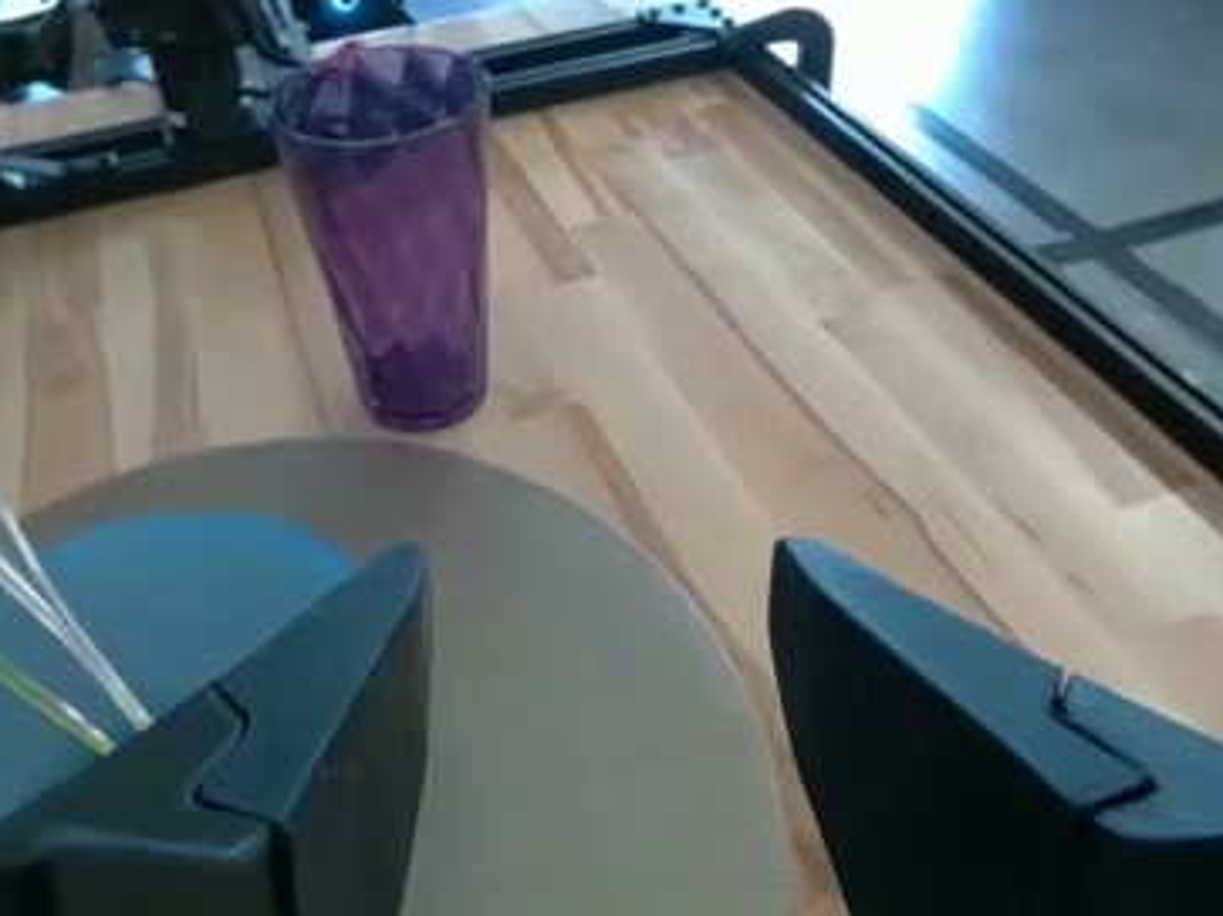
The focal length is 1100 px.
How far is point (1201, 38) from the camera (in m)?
2.622
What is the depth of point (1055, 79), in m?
2.517
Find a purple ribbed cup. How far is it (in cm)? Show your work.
Location: (396, 299)
Opposite edges: (381, 49), (381, 420)
Apparent span = 420 - 49 = 371 px
Actual span ≈ 16.6 cm
Distance from the camera = focal length × actual span / apparent span = 1100 × 16.6 / 371 = 49.2 cm
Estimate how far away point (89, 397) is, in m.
0.559
